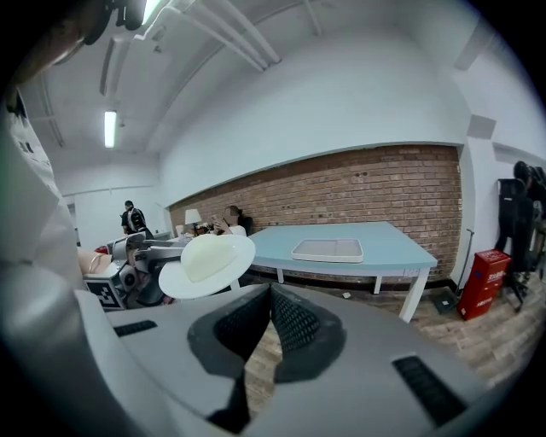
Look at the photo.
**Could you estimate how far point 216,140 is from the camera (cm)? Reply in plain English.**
The distance from the camera to point 216,140 is 167.8 cm.

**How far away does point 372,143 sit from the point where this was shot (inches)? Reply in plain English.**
Looking through the camera, point 372,143 is about 32.9 in away.

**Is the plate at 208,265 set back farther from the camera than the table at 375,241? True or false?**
False

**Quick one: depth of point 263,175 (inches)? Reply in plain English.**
Looking through the camera, point 263,175 is about 61.1 in away.

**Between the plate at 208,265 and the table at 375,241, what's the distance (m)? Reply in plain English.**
Between the plate at 208,265 and the table at 375,241, the distance is 0.814 m.

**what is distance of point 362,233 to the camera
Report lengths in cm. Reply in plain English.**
The depth of point 362,233 is 78.4 cm.

